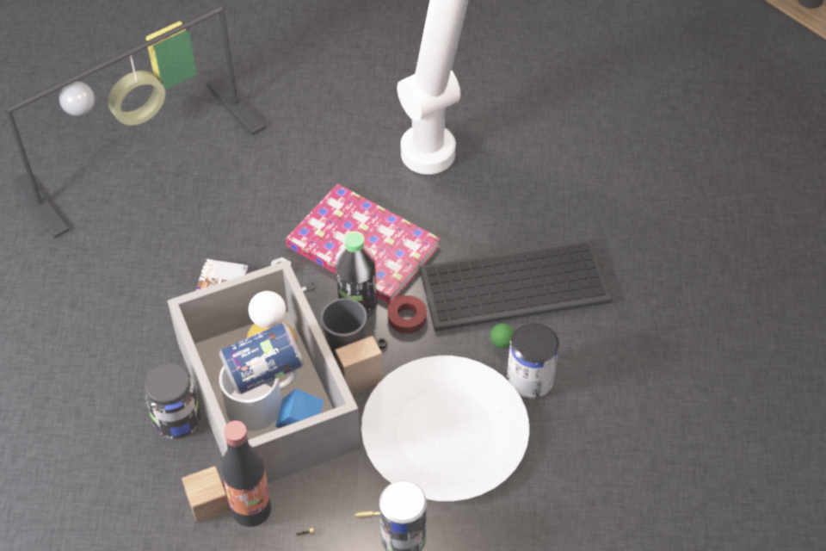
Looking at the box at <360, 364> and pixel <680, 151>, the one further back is pixel <680, 151>.
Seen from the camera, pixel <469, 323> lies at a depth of two hundred twenty-one centimetres.
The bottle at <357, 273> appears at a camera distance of two hundred twelve centimetres.
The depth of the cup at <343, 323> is two hundred fifteen centimetres.
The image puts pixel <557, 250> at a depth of two hundred twenty-nine centimetres.
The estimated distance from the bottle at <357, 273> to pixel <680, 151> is seventy centimetres.
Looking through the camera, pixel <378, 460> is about two hundred four centimetres away.
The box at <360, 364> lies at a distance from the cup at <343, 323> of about ten centimetres.
